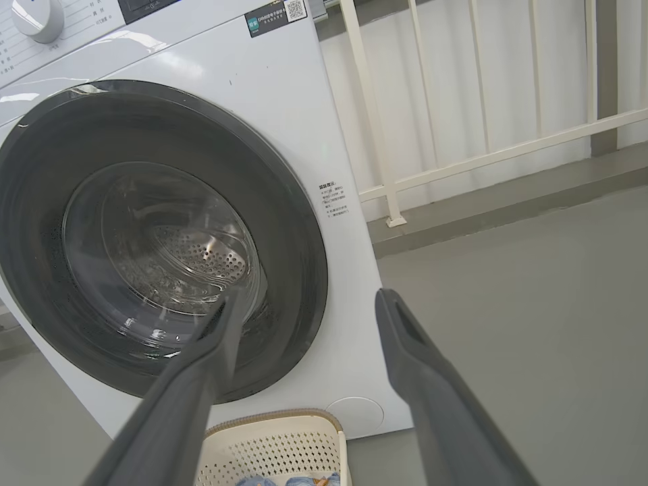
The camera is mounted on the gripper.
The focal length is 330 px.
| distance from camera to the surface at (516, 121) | 122cm |
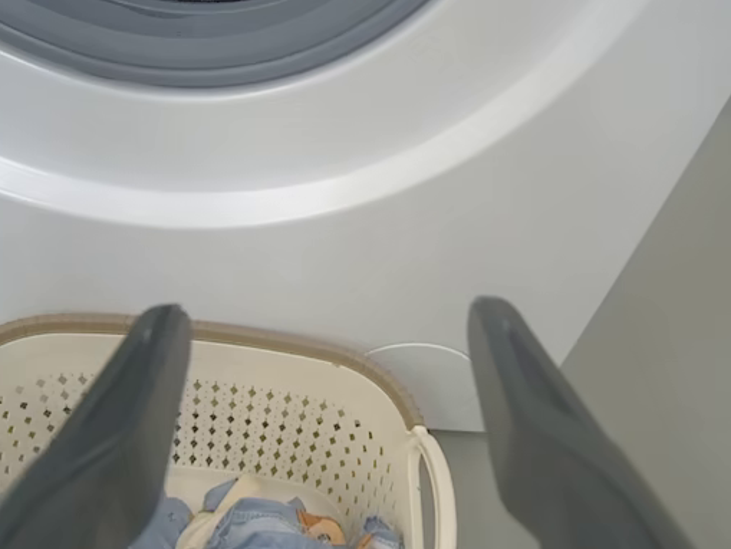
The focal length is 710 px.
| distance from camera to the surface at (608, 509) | 8cm |
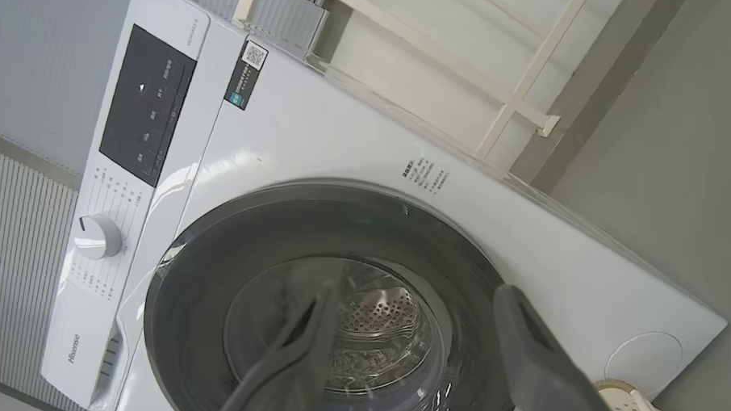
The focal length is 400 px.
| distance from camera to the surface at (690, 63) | 83cm |
